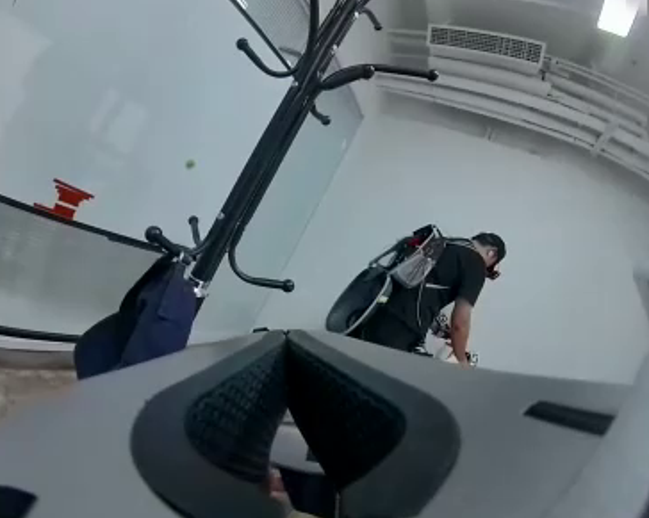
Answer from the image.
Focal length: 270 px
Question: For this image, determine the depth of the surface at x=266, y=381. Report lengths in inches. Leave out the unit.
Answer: 3.8

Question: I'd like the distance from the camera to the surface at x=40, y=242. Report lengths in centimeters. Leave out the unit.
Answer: 68.1

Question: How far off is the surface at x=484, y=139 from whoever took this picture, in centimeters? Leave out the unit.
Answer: 204.5

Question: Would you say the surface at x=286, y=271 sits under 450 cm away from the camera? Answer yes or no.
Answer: Yes

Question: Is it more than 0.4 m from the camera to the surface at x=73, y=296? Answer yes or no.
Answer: Yes

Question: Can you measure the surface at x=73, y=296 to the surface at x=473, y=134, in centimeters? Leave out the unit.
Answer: 295.3

